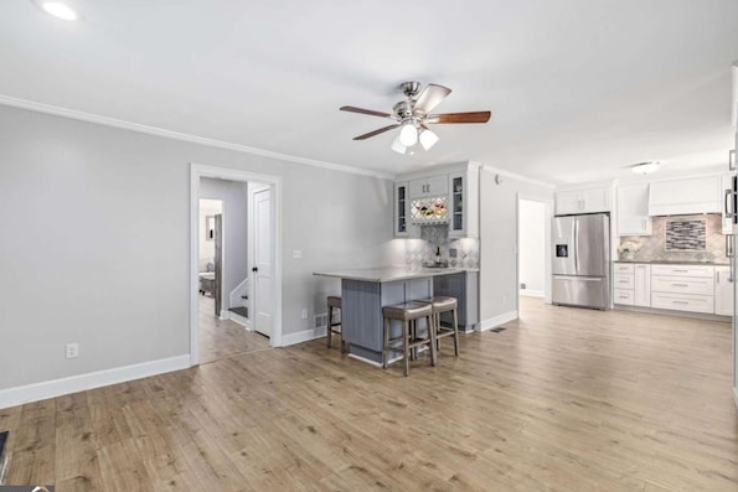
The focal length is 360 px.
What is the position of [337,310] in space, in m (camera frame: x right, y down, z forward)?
(-0.44, 0.93, 5.14)

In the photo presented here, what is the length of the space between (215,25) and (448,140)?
2729 millimetres

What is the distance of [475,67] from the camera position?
2359 millimetres

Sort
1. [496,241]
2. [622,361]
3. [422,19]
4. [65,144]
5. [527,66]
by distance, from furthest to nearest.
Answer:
[496,241]
[622,361]
[65,144]
[527,66]
[422,19]

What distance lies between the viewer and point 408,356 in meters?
3.69

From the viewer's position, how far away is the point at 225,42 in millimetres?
2084

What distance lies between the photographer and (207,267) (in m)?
9.84

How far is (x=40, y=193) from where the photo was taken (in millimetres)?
3029

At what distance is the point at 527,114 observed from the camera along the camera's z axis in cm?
322

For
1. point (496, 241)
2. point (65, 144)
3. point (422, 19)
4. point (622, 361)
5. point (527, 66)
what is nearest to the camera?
point (422, 19)

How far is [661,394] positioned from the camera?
3.01m

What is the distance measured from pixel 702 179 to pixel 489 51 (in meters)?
6.07

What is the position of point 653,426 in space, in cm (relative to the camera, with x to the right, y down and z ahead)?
(200, 127, 249)

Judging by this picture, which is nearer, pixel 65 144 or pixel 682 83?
pixel 682 83

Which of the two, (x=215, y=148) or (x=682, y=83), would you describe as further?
(x=215, y=148)

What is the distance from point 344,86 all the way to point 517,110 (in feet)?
5.15

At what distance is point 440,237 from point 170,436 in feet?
14.6

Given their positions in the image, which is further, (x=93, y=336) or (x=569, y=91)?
(x=93, y=336)

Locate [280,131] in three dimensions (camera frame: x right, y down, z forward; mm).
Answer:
(-909, -1181, 3710)

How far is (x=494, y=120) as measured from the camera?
133 inches

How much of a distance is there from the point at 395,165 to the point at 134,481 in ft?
14.7

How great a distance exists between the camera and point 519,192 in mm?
6136

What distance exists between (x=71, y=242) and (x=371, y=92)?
114 inches
